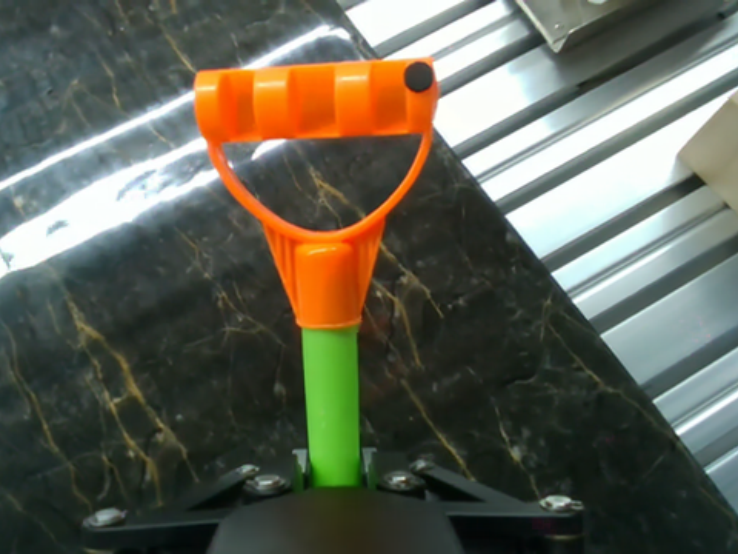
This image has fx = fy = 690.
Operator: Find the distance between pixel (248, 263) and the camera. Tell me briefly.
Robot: Maybe 37.1 centimetres.
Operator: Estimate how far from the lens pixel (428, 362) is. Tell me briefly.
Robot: Maybe 35.8 centimetres.
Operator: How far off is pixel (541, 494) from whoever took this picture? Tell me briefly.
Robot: Depth: 34.0 centimetres.
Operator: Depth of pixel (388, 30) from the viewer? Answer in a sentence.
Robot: Its depth is about 41.7 centimetres.
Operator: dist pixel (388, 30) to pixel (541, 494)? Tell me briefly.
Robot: Best guess: 27.4 centimetres.
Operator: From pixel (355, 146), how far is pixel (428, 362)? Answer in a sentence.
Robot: I get 12.8 centimetres.
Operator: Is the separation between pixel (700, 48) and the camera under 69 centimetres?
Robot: yes
